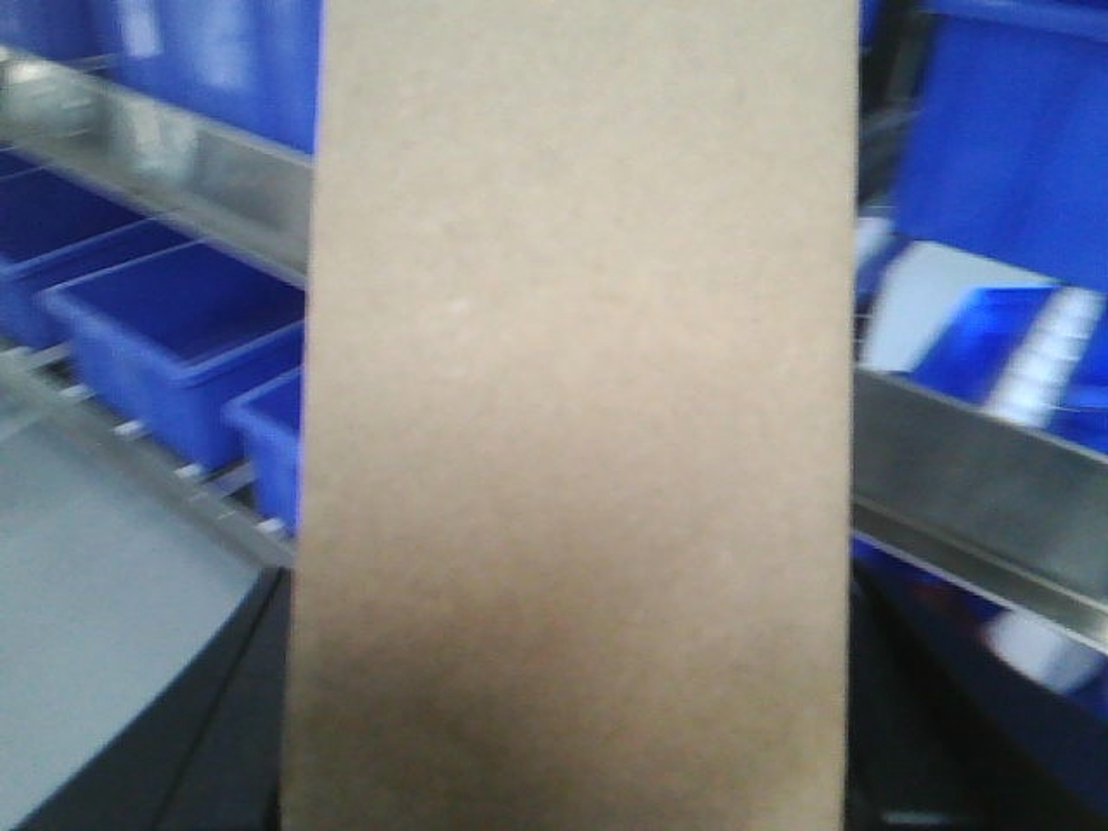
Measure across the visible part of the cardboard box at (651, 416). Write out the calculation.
Physical size ≈ 5.3 cm
Edge pixels: (305, 410), (848, 420)
Size in pixels = √((848 − 305)² + (420 − 410)²) = 543 px
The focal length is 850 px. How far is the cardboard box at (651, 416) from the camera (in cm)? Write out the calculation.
Distance = focal length × physical size ÷ size in pixels = 850 × 5.3 ÷ 543 = 8.3 cm
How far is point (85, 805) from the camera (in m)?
0.064
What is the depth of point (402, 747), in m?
0.078
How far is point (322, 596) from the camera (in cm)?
8.1
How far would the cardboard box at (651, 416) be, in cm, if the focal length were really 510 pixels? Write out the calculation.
Distance = focal length × physical size ÷ size in pixels = 510 × 5.3 ÷ 543 = 5.0 cm
